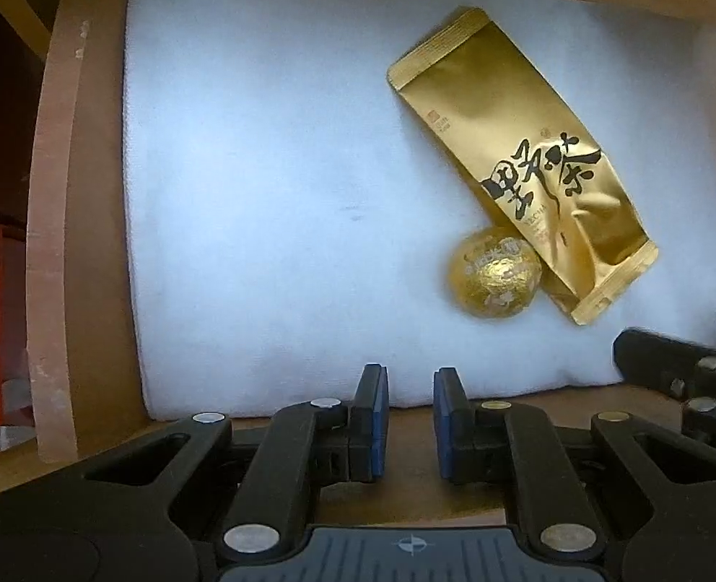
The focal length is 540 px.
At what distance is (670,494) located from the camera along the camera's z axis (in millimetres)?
62

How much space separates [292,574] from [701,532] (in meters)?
0.05

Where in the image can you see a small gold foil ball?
(494,275)

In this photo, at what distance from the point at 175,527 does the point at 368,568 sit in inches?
1.01

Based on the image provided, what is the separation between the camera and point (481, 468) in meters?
0.10

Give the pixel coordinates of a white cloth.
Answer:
(263, 200)

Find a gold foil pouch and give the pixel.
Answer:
(516, 157)

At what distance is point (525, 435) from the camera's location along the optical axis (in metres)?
0.09

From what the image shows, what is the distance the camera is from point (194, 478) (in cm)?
8.1

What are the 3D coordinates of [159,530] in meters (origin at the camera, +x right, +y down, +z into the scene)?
(-0.026, 0.031, 0.062)

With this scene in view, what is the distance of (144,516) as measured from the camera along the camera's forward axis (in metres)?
0.06

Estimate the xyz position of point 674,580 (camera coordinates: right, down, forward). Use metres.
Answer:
(0.034, 0.034, 0.047)

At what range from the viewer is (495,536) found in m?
0.06

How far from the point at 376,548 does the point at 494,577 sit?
0.01 meters

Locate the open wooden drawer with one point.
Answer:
(62, 235)

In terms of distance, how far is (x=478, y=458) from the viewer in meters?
0.10

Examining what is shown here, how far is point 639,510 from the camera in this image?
6.6 centimetres
